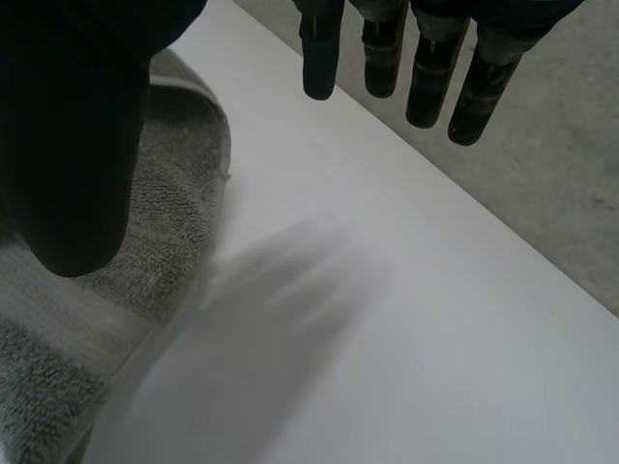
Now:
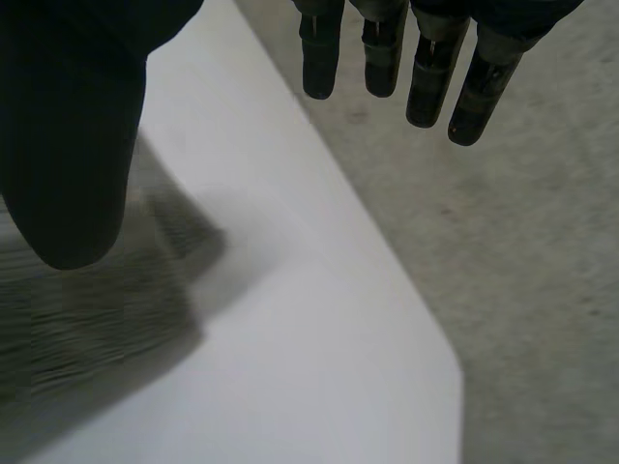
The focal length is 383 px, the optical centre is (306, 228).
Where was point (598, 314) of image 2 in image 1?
out of view
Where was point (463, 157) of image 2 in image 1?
[609, 136]
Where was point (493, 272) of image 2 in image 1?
out of view
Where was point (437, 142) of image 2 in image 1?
[571, 130]
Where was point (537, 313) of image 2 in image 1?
out of view
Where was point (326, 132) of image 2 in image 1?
[445, 157]
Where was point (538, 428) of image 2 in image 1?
out of view
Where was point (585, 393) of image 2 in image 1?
out of view
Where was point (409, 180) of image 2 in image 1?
[550, 177]
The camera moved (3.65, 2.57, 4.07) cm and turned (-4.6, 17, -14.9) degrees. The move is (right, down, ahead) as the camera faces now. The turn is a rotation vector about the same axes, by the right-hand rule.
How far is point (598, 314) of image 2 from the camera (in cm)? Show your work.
Match in image 1: out of view, so can't triangulate
Depth ≈ 53.8 cm
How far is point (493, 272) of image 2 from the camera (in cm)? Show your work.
Match in image 1: out of view, so can't triangulate
Depth ≈ 58.0 cm
